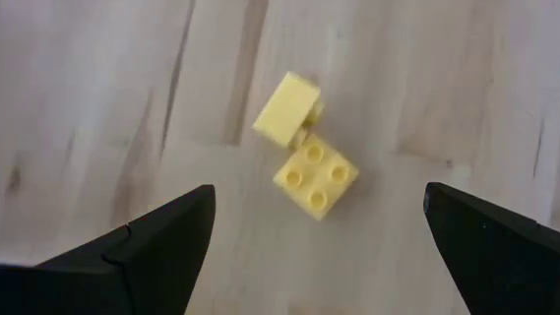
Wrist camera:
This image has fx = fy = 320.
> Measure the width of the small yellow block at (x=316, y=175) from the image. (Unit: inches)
The small yellow block at (x=316, y=175) is roughly 1.2 in across.
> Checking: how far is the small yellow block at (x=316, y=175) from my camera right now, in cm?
The distance between the lens and the small yellow block at (x=316, y=175) is 16.0 cm.
